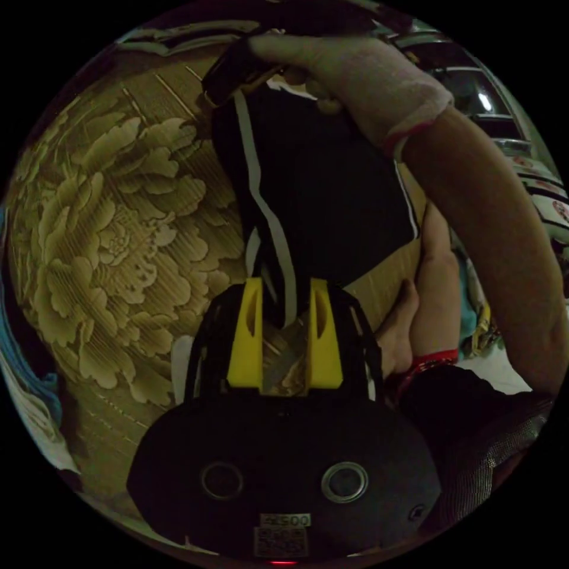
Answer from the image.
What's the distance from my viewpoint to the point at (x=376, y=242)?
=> 11.7 inches
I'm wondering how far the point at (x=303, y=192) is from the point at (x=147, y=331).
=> 10.0 inches
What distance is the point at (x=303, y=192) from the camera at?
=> 8.0 inches
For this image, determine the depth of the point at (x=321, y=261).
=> 9.2 inches
